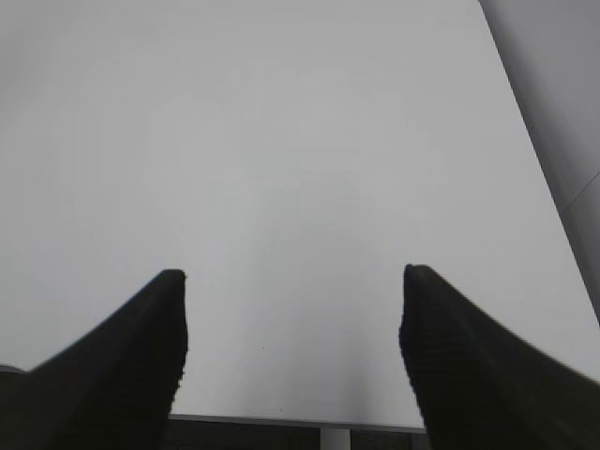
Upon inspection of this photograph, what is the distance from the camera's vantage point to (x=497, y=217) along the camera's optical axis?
0.42 m

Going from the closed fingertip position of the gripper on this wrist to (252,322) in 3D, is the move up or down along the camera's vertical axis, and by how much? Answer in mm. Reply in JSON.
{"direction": "down", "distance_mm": 61}

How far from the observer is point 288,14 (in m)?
0.59

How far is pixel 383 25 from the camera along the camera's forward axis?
0.59 m

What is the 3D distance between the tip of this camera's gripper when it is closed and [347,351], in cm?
23.7

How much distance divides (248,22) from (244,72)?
0.315ft

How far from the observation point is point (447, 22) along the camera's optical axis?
24.02 inches

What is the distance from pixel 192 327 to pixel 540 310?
27.4 cm

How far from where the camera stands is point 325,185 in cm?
43.0

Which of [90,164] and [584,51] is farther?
[584,51]

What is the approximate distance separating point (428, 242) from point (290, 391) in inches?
6.84

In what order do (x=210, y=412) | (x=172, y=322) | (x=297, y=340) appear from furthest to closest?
1. (x=297, y=340)
2. (x=210, y=412)
3. (x=172, y=322)

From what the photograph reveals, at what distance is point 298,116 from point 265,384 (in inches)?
10.68

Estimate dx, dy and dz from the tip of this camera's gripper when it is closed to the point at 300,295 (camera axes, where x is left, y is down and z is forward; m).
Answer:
(0.000, 0.044, 0.242)

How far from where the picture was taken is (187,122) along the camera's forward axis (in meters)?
0.46

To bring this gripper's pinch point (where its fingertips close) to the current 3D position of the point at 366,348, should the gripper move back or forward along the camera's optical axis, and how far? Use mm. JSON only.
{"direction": "forward", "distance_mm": 222}

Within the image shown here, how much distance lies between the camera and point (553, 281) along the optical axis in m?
0.39

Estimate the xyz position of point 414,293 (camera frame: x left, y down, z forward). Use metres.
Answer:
(-0.026, 0.020, 0.108)

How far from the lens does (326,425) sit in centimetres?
31.5

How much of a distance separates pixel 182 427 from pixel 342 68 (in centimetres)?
40.1

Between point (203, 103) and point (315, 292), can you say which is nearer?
point (315, 292)

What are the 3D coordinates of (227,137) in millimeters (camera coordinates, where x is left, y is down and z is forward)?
(74, -70, 455)

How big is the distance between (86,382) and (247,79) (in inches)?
18.52

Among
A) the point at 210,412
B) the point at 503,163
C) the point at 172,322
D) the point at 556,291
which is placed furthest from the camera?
the point at 503,163

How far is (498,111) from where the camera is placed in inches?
20.21

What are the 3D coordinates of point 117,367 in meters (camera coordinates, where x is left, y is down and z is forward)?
(0.030, 0.026, 0.076)
